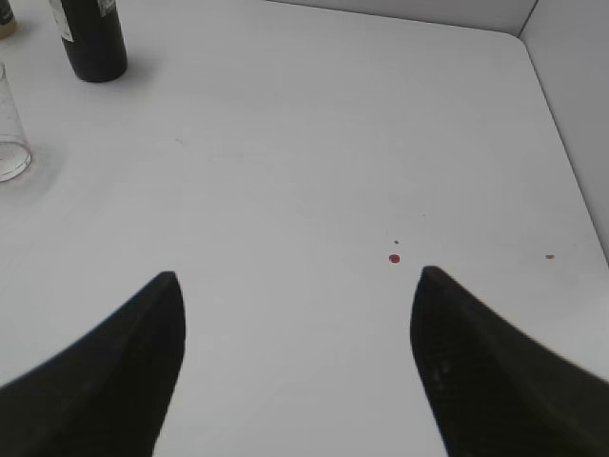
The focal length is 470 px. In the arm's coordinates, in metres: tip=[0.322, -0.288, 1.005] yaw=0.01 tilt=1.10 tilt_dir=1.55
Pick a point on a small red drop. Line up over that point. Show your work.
Small red drop: pixel (393, 259)
Where the gripper would land: below the picture
Error right in the picture ≈ 0.099 m
Error up in the picture ≈ 0.158 m
Picture right, in the arm's axes = (cos(yaw), sin(yaw)) = (cos(0.01), sin(0.01)) = (1.000, 0.010)
Picture up, in the arm's axes = (-sin(yaw), cos(yaw)) = (-0.010, 1.000)
Move = error right * picture right + error up * picture up = 0.099 * (1.000, 0.010) + 0.158 * (-0.010, 1.000) = (0.097, 0.159) m
New position = tip + move = (0.322, -0.288) + (0.097, 0.159) = (0.419, -0.129) m
Length of the move = sqrt(0.097^2 + 0.159^2) = 0.186 m
Already lined up (within 0.02 m)? 0.186 >= 0.02, so no
